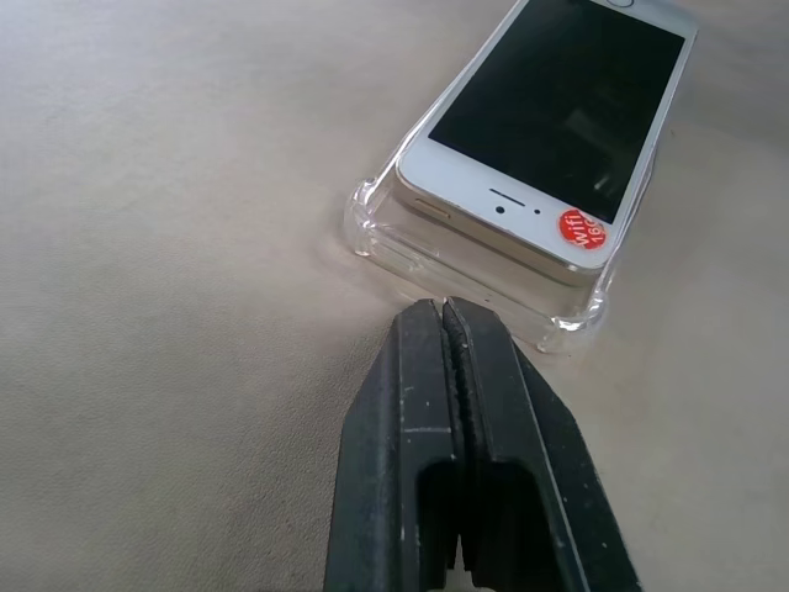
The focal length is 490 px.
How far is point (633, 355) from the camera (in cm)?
10.6
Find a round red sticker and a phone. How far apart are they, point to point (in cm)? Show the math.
Round red sticker: pixel (580, 231), depth ~ 10.7 cm
Phone: pixel (530, 157), depth ~ 11.8 cm
Offset in the image plane ~ 2.1 cm
Depth offset = 11.8 - 10.7 = 1.1 cm
Distance = sqrt(offset in the image plane**2 + depth offset**2) = sqrt(2.1**2 + 1.1**2) = 2.4 cm
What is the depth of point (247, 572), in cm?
7.8
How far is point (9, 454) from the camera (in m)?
0.079
